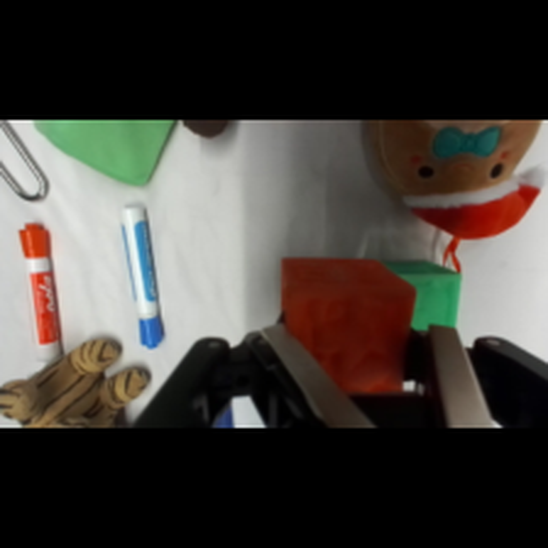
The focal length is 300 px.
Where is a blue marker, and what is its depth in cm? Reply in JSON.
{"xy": [135, 228], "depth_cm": 24.4}
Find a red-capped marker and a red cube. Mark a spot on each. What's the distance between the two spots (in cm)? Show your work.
Red-capped marker: at (35, 238), depth ≈ 25.3 cm
Red cube: at (355, 319), depth ≈ 11.9 cm
Offset across the image ≈ 24.3 cm
Depth offset = 25.3 - 11.9 = 13.4 cm
Total distance = sqrt(offset across the image^2 + depth offset^2) = sqrt(24.3^2 + 13.4^2) = 27.7 cm
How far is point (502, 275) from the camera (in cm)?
25.6
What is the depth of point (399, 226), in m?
0.251
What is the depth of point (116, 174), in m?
0.228
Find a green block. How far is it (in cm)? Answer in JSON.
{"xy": [439, 287], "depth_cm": 21.0}
